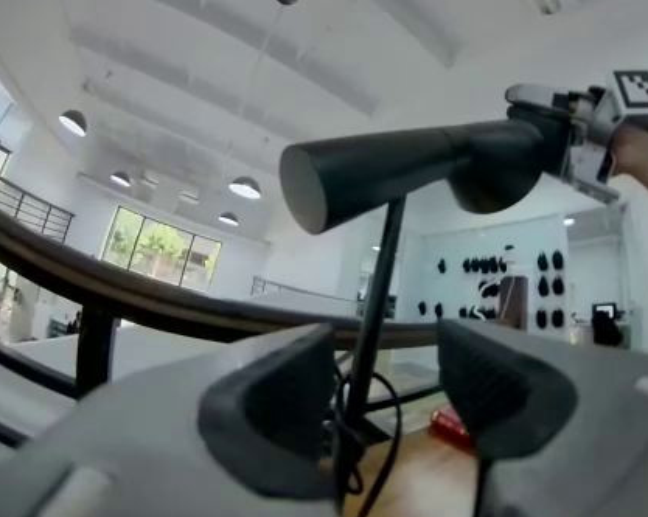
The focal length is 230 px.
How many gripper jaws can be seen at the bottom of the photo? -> There are two gripper jaws.
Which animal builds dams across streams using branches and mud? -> The beaver
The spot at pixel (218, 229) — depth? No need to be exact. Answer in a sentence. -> It's about 24 feet away.
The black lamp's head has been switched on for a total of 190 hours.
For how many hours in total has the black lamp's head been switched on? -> It has been switched on for a total of 190 hours.
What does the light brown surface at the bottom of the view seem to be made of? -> Wood
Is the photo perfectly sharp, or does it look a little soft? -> It looks a little soft, with the finer details blurred.
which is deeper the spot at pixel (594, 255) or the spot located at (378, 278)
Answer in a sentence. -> The spot at pixel (594, 255) is further away.
